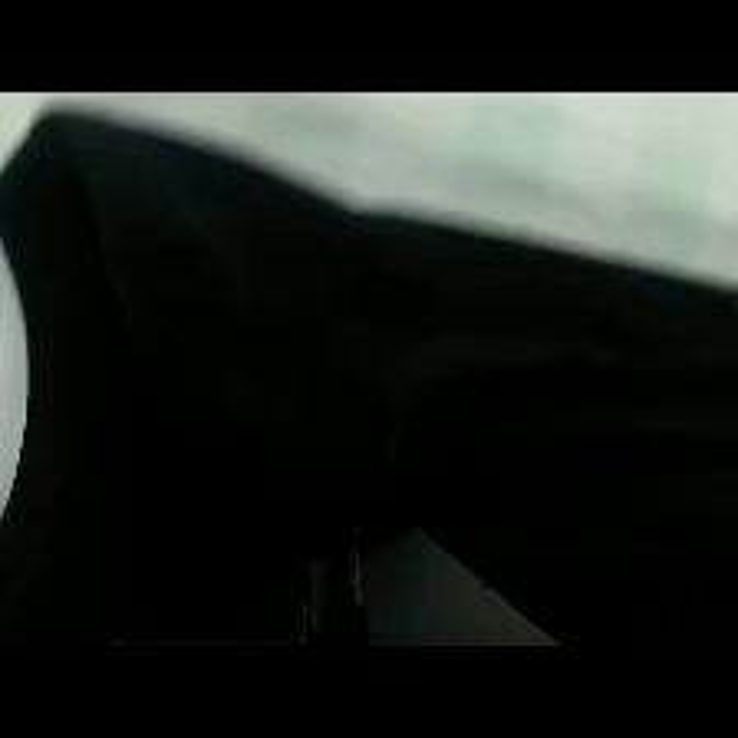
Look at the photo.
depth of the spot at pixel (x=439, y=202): 28.1 cm
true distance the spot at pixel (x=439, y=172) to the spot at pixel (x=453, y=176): 0.5 cm
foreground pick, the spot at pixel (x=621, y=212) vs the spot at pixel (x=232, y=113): the spot at pixel (x=232, y=113)
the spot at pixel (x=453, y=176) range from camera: 28.2 cm
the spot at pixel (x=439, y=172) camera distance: 28.0 cm
